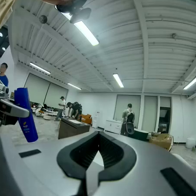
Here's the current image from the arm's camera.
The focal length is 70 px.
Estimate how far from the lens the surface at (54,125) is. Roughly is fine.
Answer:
282 centimeters
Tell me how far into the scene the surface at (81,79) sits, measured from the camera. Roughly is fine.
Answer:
393 centimeters
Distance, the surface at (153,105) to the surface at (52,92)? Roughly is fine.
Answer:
707 centimeters
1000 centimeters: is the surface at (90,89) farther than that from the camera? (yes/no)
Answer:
no
